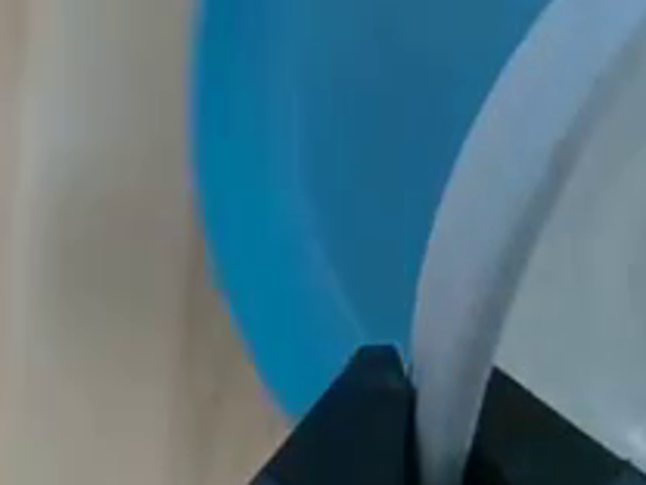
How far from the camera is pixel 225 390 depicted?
0.815ft

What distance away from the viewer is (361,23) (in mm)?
230

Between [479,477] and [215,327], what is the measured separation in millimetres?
172

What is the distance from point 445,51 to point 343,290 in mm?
61

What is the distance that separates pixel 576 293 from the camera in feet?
0.400

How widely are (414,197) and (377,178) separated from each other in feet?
0.034

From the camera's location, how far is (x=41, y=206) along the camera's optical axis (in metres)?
0.238

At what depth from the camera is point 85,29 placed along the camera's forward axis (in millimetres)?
235

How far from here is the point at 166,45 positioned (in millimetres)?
238

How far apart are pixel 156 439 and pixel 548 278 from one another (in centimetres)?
15.1

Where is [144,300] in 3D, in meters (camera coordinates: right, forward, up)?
(-0.043, 0.243, -0.014)

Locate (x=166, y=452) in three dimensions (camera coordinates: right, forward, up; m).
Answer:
(-0.039, 0.248, -0.051)

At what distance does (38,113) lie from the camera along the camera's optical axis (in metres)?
0.235

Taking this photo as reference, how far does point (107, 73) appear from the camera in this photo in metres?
0.236

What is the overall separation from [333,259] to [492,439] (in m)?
0.151

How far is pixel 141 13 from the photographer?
236mm

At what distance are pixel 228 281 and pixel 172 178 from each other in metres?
0.041

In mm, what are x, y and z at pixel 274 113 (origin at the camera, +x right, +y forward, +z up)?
(-11, 222, 29)
